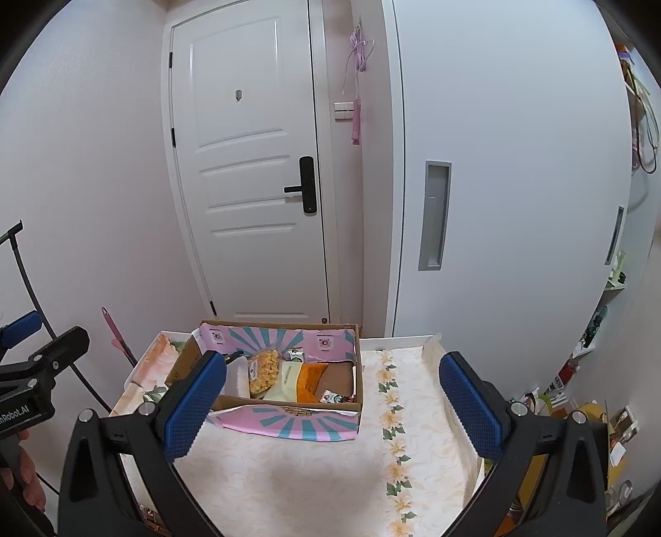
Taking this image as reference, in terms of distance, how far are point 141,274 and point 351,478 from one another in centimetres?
117.2

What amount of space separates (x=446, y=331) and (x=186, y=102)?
1.470 m

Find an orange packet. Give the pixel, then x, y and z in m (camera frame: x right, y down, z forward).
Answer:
(312,382), at (-0.032, 0.173, 0.411)

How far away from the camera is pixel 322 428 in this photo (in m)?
0.333

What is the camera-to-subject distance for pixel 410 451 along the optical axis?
1.031 feet

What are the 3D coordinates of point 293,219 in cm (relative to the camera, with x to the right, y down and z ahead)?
(-18.5, -31.0, 121.4)

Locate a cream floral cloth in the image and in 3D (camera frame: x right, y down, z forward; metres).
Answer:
(314,483), at (-0.024, 0.291, 0.280)

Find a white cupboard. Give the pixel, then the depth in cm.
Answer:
[496, 186], 35.8 cm

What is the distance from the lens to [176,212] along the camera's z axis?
46.71 inches

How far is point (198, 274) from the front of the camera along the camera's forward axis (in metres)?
1.389

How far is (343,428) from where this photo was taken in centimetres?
33.2

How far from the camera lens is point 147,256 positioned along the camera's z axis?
98.2cm

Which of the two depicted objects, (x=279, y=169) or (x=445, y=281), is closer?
(x=445, y=281)

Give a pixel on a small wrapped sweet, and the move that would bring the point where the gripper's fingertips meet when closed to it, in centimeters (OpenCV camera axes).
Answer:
[333,397], offset (0.3, 16.4, 27.8)

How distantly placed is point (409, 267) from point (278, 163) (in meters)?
0.909

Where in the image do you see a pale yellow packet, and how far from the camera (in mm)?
(287, 380), 392 mm

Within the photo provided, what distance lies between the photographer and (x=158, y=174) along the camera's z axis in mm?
987

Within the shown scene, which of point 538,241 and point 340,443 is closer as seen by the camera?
point 340,443

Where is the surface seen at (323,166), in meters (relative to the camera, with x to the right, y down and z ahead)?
(-0.034, -0.530, 1.076)

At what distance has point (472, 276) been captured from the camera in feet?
1.483

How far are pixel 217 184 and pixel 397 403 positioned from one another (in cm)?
123.5

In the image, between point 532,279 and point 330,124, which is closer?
point 532,279
